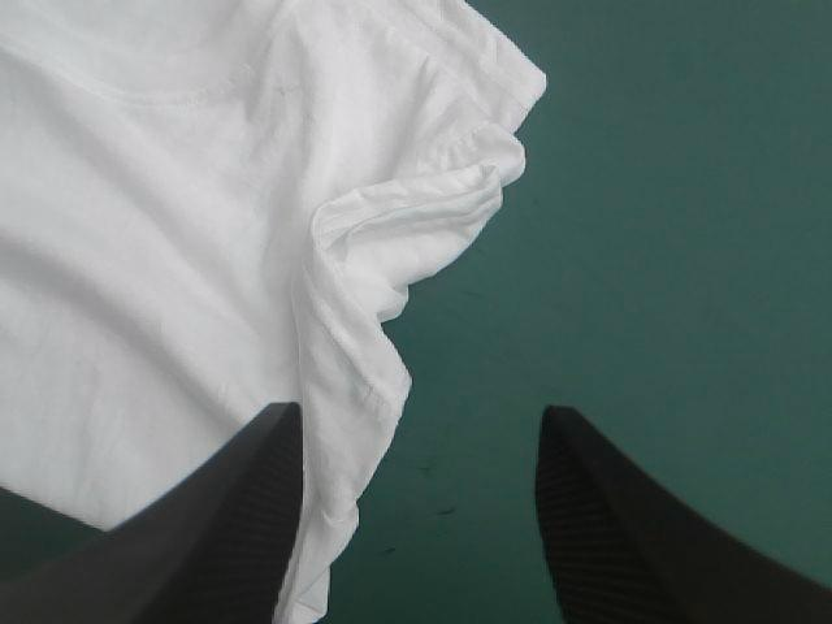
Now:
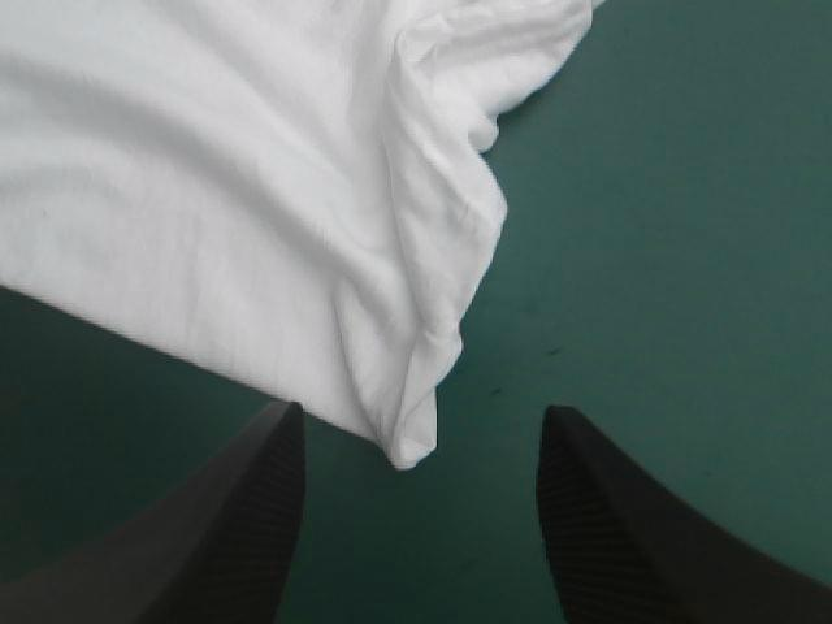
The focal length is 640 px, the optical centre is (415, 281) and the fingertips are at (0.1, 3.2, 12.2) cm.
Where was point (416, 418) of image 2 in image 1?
[309, 592]
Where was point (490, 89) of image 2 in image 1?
[401, 266]
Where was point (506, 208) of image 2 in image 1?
[410, 383]
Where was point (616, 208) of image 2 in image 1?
[515, 372]
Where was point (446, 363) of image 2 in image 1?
[340, 543]
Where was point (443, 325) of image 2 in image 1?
[340, 505]
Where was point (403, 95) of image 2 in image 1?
[315, 275]
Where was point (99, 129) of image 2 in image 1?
out of view
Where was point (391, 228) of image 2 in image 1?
[297, 392]
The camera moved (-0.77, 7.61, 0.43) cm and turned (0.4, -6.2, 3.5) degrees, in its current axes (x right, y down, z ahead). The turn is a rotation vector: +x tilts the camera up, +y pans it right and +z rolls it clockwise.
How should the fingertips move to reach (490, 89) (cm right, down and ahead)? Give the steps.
Match in image 1: (401, 266)
Lens distortion: small
Without the rotation = (401, 266) rotated by (-0.4, 6.2, -3.5) degrees = (470, 269)
Shift in y = 269 - 89 = 180 px
Pixels from centre = 269 - 281 = -12 px
Depth = (focal length * move down - pixels from centre * move ahead) / shift = (640 * 7.61 - (-12) * 0.43) / 180 = (4870.4 - (-5.16)) / 180 = 4875.56 / 180 = 27.1 cm
Right of the camera = (x - centre x) * depth / focal length = (490 - 415) * 27.1 / 640 = 3.2 cm
Down from the camera = (y - centre y) * depth / focal length = (89 - 281) * 27.1 / 640 = -8.1 cm
Offset = (right, down, depth) - fingertips = (3.2, -8.1, 27.1) - (0.1, 3.2, 12.2) = (3.1, -11.3, 14.9) cm
Between the fingers? no
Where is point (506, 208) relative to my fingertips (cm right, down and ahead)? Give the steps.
Match in image 1: (410, 383)
Lens distortion: small
Without the rotation = (410, 383) rotated by (-0.4, 6.2, -3.5) degrees = (486, 386)
Shift in y = 386 - 208 = 178 px
Pixels from centre = 386 - 281 = 105 px
Depth = (focal length * move down - pixels from centre * move ahead) / shift = (640 * 7.61 - 105 * 0.43) / 178 = (4870.4 - 45.15) / 178 = 4825.25 / 178 = 27.1 cm
Right of the camera = (x - centre x) * depth / focal length = (506 - 415) * 27.1 / 640 = 3.9 cm
Down from the camera = (y - centre y) * depth / focal length = (208 - 281) * 27.1 / 640 = -3.1 cm
Offset = (right, down, depth) - fingertips = (3.9, -3.1, 27.1) - (0.1, 3.2, 12.2) = (3.8, -6.3, 14.9) cm
Between the fingers? no
